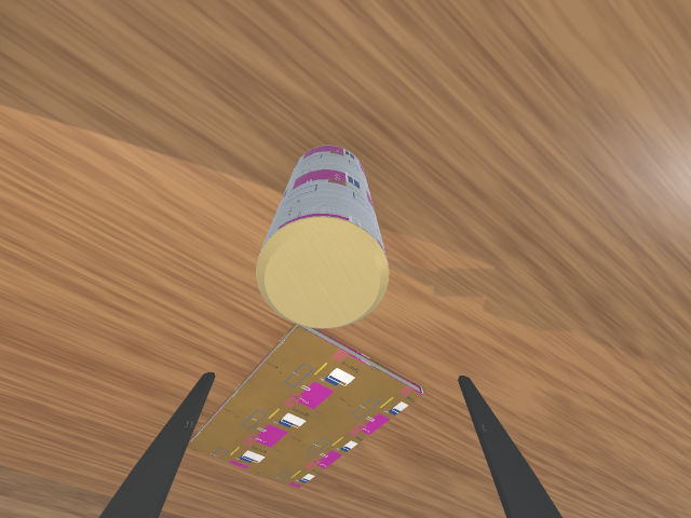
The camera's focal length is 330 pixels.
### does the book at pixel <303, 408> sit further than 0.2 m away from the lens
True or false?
true

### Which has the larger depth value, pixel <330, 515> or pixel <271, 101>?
pixel <330, 515>

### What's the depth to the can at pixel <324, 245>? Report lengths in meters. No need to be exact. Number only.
0.12

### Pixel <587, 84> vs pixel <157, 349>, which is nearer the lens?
pixel <587, 84>

